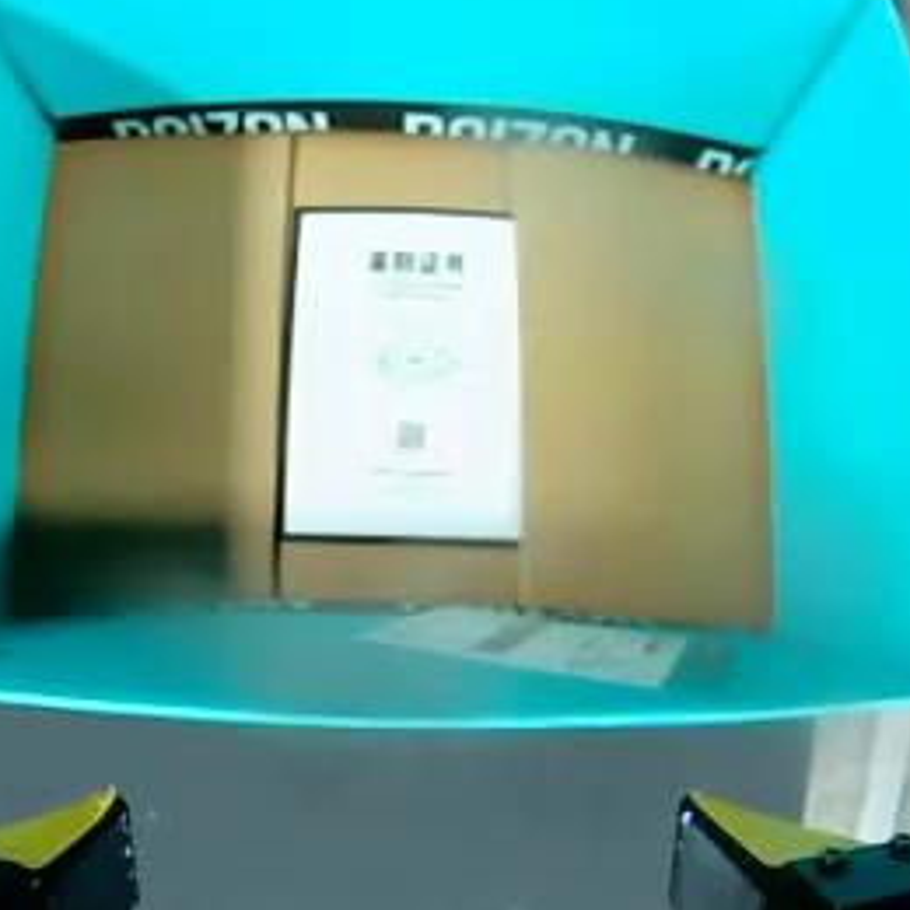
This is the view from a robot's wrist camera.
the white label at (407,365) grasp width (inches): 4.4
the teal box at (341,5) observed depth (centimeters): 24.9
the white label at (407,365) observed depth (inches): 13.6
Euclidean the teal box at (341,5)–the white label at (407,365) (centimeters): 17.4
